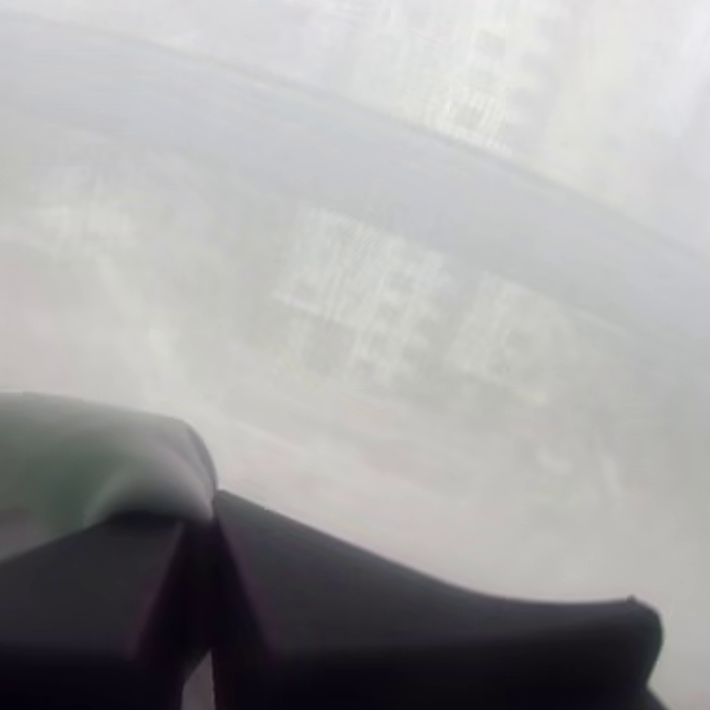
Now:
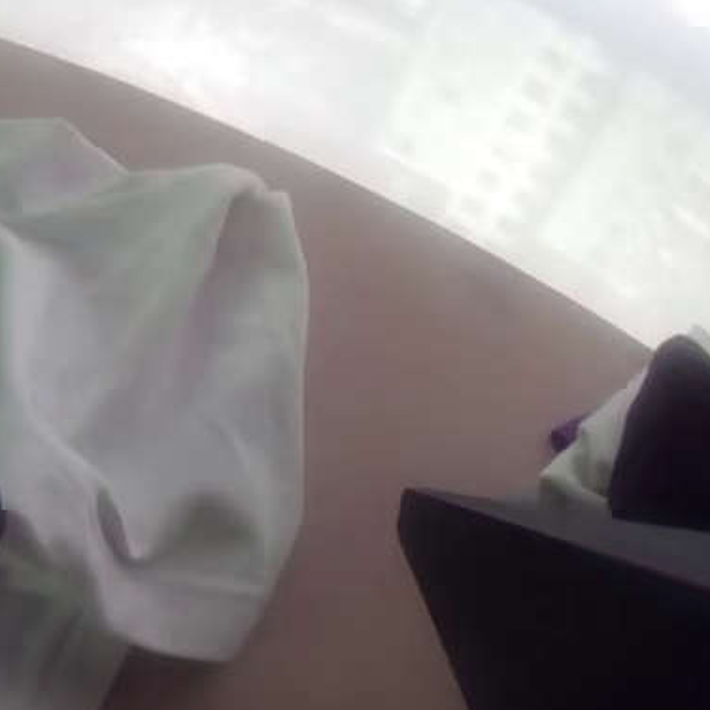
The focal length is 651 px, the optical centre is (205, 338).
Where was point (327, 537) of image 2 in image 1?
out of view
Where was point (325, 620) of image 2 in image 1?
out of view
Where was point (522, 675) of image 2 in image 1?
on the gripper
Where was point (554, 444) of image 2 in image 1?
out of view
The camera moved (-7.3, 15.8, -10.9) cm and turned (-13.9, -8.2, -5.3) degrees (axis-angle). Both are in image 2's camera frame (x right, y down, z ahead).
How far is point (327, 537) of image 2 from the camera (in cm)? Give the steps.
Same point in image 1: out of view, so can't triangulate
Estimated depth ≈ 24.3 cm
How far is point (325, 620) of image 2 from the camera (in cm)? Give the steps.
Same point in image 1: out of view, so can't triangulate
Estimated depth ≈ 22.0 cm
